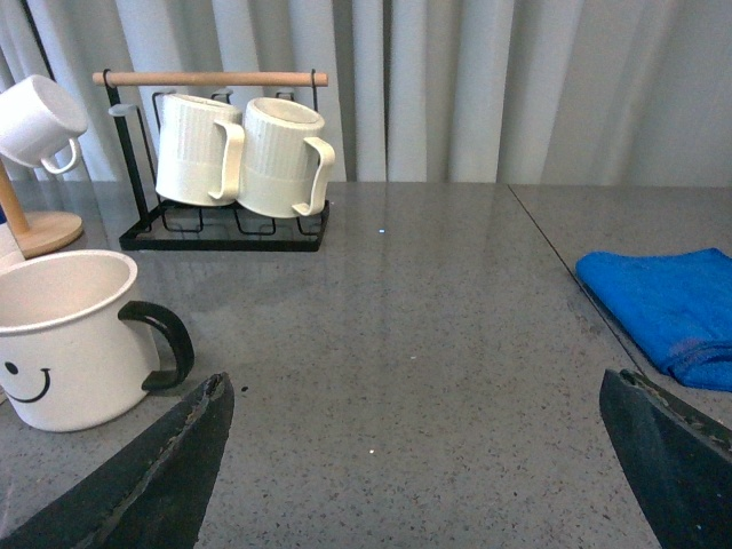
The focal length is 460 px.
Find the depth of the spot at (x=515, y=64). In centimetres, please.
Roughly 68.0 cm.

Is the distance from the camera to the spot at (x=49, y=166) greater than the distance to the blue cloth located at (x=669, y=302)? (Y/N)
Y.

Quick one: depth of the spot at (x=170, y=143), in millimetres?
Roughly 441 mm.

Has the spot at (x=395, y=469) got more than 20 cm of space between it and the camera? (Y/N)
Y.

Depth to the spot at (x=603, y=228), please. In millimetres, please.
Roughly 576 mm.

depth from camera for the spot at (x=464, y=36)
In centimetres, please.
Roughly 65.2 cm.

